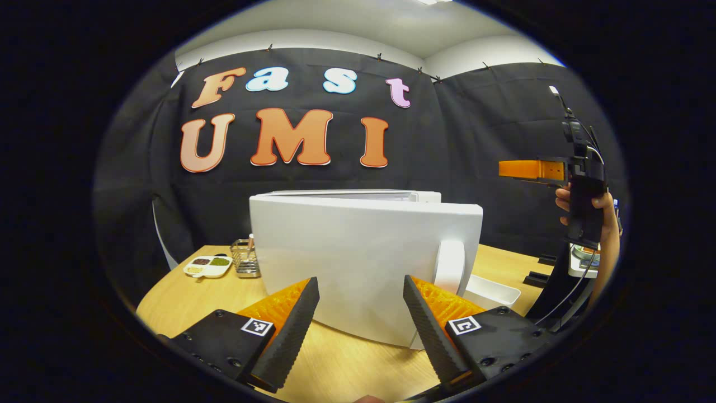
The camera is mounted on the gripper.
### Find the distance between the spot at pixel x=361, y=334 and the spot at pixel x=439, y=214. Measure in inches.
9.7 inches

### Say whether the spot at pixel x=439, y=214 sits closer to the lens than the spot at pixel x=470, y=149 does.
yes

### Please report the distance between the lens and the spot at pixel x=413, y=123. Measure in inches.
38.6 inches

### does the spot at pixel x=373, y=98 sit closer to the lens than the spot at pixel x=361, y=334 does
no

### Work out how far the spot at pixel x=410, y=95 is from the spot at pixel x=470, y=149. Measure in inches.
22.4 inches

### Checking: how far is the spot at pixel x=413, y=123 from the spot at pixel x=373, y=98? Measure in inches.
12.0 inches

